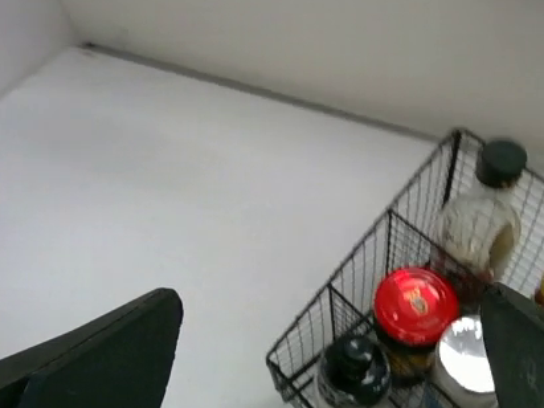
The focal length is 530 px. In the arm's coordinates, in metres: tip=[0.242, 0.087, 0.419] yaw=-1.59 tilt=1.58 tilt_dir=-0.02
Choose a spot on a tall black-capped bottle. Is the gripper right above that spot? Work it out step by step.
Tall black-capped bottle: pixel (485, 219)
Where the gripper would land: below the picture
Offset right in the picture ≈ 0.104 m
Offset up in the picture ≈ 0.177 m
Picture right, in the arm's axes = (cos(yaw), sin(yaw)) = (cos(-1.59), sin(-1.59)) = (-0.019, -1.000)
Picture up, in the arm's axes = (-sin(yaw), cos(yaw)) = (1.000, -0.019)
Move = offset right · picture right + offset up · picture up = 0.104 · (-0.019, -1.000) + 0.177 · (1.000, -0.019) = (0.175, -0.107) m
Goal = tip + move = (0.242, 0.087) + (0.175, -0.107) = (0.417, -0.020) m
Distance to move = √(0.175² + (-0.107)²) = 0.205 m
Lined up (within 0.02 m)? 0.205 ≥ 0.02, so no
